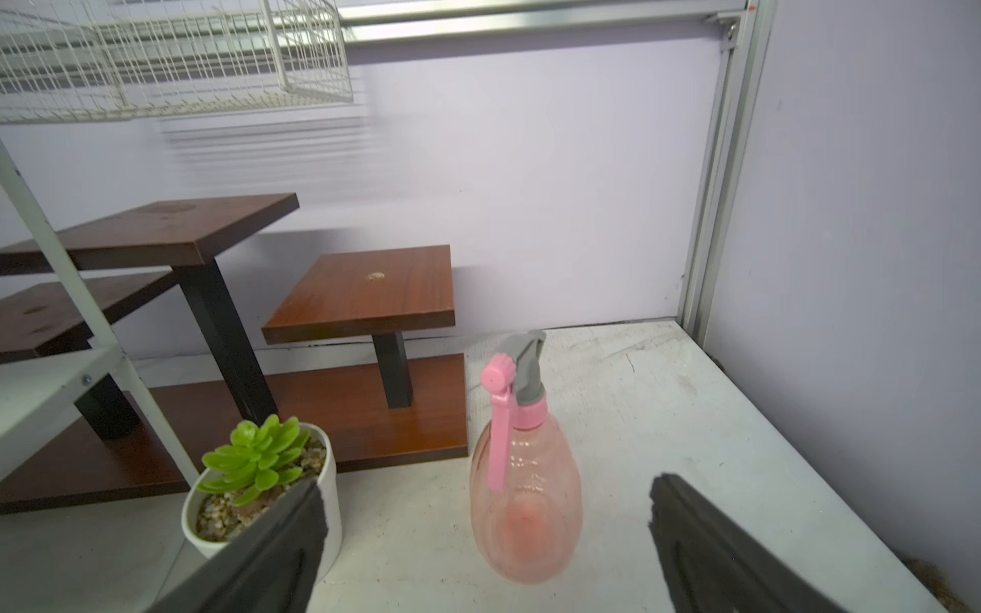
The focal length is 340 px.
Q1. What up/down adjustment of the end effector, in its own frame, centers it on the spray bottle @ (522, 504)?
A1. 12.5 centimetres down

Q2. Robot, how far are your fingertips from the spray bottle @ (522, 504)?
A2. 15.2 centimetres

